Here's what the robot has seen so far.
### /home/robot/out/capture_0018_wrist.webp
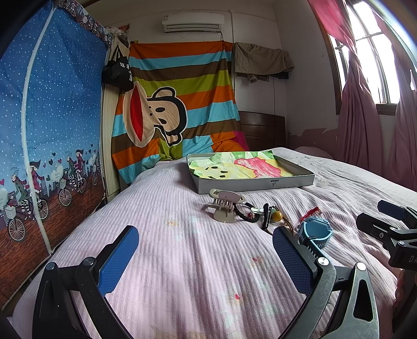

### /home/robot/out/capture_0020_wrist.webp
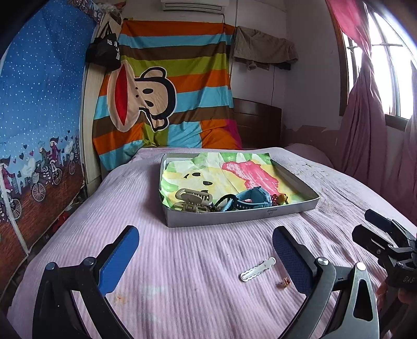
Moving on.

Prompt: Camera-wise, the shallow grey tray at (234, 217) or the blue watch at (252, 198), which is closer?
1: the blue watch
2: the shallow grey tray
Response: 2

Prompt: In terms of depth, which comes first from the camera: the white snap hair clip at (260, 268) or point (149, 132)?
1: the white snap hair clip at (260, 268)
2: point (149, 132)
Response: 1

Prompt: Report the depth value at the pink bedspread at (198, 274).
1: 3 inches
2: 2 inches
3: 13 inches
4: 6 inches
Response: 4

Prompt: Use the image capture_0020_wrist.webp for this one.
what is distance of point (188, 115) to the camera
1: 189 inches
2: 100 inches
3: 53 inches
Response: 3

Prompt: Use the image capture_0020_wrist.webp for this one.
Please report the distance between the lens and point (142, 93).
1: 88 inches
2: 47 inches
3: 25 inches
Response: 2

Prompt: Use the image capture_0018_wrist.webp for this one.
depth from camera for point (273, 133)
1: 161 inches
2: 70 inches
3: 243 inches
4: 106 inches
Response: 2

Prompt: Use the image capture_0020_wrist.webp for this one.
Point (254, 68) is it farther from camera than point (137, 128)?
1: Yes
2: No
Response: 1

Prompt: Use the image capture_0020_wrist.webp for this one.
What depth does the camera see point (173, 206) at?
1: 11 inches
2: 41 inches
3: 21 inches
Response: 1

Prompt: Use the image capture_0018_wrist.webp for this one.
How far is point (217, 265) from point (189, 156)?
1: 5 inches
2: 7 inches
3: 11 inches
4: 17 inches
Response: 4

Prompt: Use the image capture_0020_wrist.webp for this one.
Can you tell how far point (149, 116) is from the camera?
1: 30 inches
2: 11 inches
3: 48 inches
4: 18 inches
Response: 3

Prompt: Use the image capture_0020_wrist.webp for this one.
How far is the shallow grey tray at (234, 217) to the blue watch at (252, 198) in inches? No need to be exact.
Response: 3 inches

